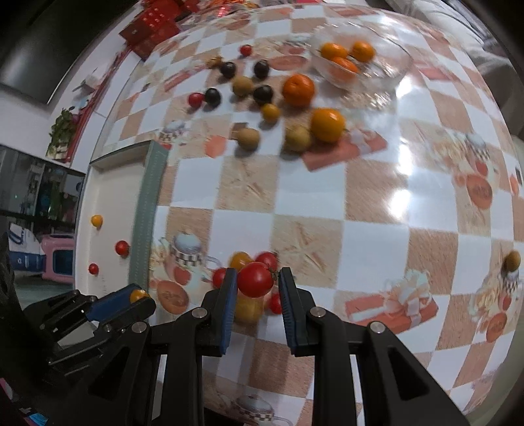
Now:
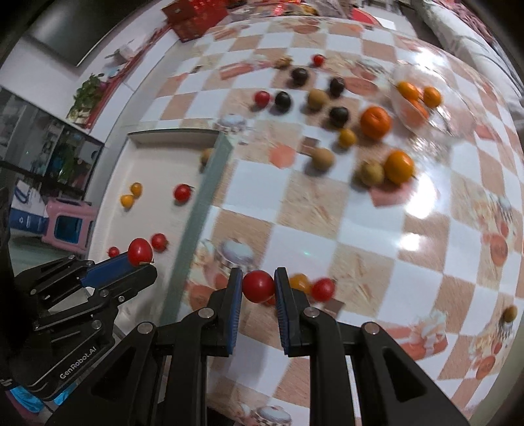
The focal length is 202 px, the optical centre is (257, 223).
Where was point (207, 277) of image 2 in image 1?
[167, 271]
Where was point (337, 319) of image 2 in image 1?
hidden
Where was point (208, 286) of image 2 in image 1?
[169, 280]
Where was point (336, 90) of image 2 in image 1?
[261, 73]
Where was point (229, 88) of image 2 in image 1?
[171, 98]
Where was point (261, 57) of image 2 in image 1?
[197, 62]
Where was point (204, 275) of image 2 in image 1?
[165, 271]
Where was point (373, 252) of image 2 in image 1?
[315, 217]
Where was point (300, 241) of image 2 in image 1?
[238, 220]
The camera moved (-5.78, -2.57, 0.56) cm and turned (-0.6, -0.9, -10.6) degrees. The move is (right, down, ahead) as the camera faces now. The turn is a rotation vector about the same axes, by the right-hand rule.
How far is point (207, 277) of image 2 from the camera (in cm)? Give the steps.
Match in image 1: (167, 271)
Lens distortion: too large to triangulate
Estimated depth ≈ 22.2 cm
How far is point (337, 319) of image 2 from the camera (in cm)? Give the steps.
Match in image 1: hidden, so can't triangulate
Estimated depth ≈ 17.2 cm
